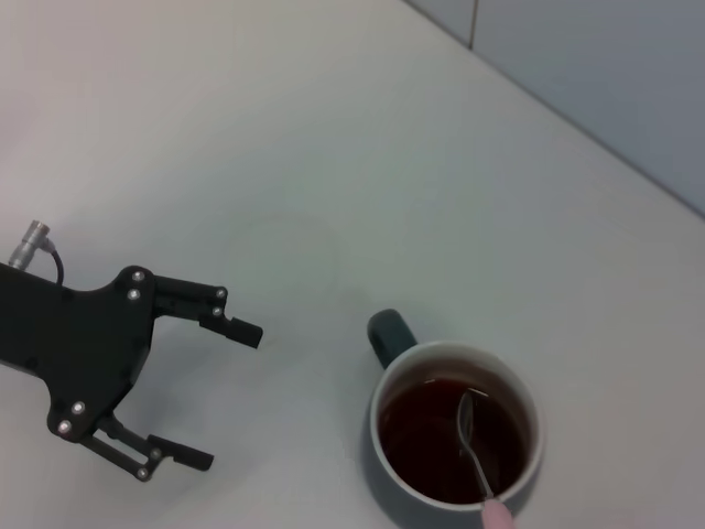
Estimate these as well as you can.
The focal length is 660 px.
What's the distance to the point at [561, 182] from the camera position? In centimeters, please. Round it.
Around 46 centimetres.
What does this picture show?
A mug of dark reddish-brown liquid with a spoon in it sits on a pale surface near a black gripper.
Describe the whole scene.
A black two-fingered gripper reaches in from the left over a plain, pale surface. Toward the lower right is a mug with a dark handle, holding a dark reddish-brown drink and a metal spoon with a pink end. A light grey panel crosses the upper right corner.
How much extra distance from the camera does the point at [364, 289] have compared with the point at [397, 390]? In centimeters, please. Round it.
Around 8 centimetres.
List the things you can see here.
Mug, dark liquid, spoon, black gripper, pale surface
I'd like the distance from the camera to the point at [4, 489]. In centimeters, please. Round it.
Around 39 centimetres.
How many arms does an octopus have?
An octopus has eight arms.
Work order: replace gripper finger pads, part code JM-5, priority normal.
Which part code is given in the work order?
The part code is JM-5.
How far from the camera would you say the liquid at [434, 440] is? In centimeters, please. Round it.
Around 36 centimetres.
